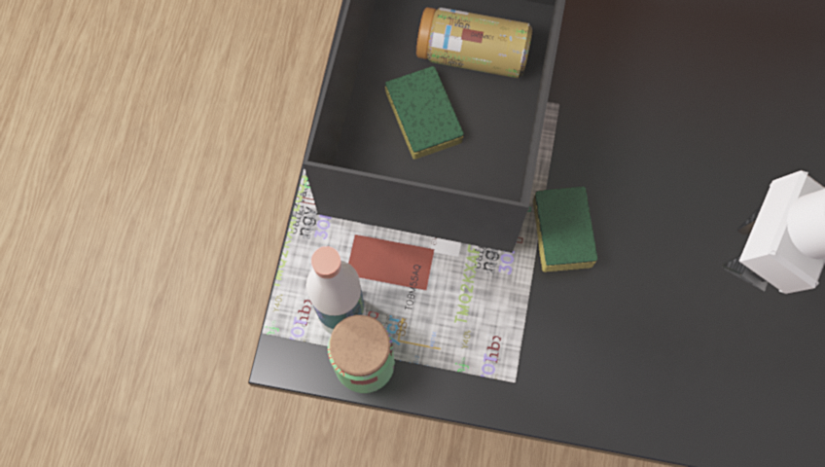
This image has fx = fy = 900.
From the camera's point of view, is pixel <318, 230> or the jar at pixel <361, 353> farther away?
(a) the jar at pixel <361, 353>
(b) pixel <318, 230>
(b)
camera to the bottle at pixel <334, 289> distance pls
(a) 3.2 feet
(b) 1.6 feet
(a)
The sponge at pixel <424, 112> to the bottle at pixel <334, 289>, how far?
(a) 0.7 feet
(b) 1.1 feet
(b)
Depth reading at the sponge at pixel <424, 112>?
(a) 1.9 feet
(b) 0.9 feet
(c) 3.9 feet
(c)
